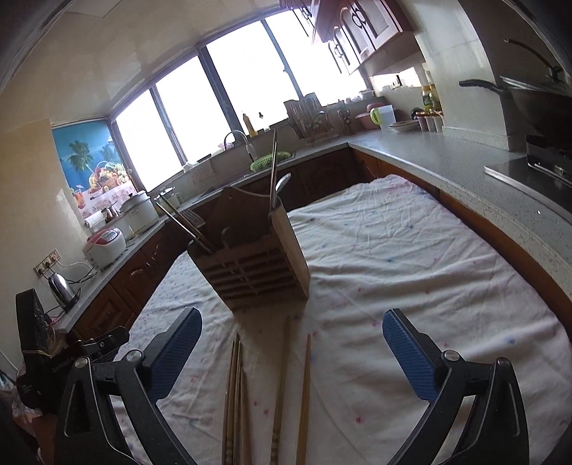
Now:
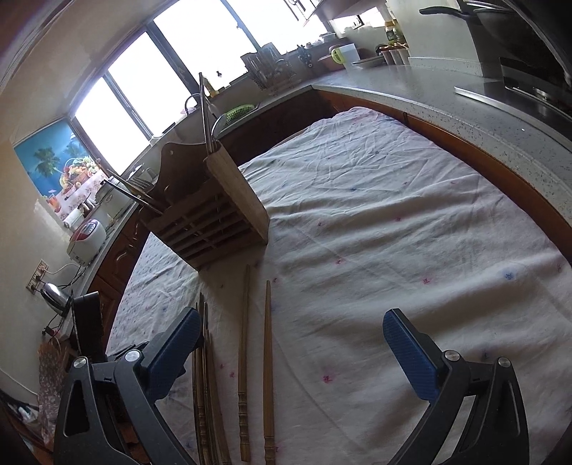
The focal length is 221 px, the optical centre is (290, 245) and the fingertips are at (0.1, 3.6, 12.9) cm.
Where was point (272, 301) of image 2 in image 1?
[312, 352]
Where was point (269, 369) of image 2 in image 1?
[306, 409]
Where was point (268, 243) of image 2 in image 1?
[309, 299]
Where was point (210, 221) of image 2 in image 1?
[260, 271]
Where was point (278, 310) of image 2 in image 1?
[317, 360]
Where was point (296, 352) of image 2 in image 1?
[332, 397]
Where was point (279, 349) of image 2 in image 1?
[316, 393]
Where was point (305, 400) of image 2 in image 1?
[337, 436]
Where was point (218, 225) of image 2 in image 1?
[267, 275]
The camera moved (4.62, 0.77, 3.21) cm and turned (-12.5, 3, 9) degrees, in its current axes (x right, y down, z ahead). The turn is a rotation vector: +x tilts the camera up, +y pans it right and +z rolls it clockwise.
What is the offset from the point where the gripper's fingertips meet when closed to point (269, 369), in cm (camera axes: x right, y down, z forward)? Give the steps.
Match in image 1: (306, 409)
Lens distortion: too large to triangulate
Estimated depth ≈ 17.3 cm
Right of the camera ≈ -1.8 cm
Down from the camera ≈ 11.0 cm
From the fingertips = (right, down, depth) - fingertips = (-1.8, 11.0, 17.3) - (0.1, 3.6, 12.9) = (-1.9, 7.4, 4.4) cm
Would closing now pinch that exact spot? no
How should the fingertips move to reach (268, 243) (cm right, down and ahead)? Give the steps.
Match in image 1: (309, 299)
Lens distortion: small
Without the rotation = (309, 299) rotated by (12.5, -3, -9) degrees = (301, 247)
Disparity in x = 301 - 268 = 33 px
Pixels from centre = 301 - 290 = 11 px
Depth = (focal length × move right - pixels from centre × move ahead) / disparity = (221 × 4.62 - 11 × 3.21) / 33 = (1021.02 - 35.31) / 33 = 985.71 / 33 = 29.9 cm
Right of the camera = (x - centre x) × depth / focal length = (268 - 290) × 29.9 / 221 = -3.0 cm
Down from the camera = (y - centre y) × depth / focal length = (243 - 245) × 29.9 / 221 = -0.3 cm
From the fingertips = (right, down, depth) - fingertips = (-3.0, -0.3, 29.9) - (0.1, 3.6, 12.9) = (-3.1, -3.9, 17.0) cm
Would closing now pinch that exact spot? no
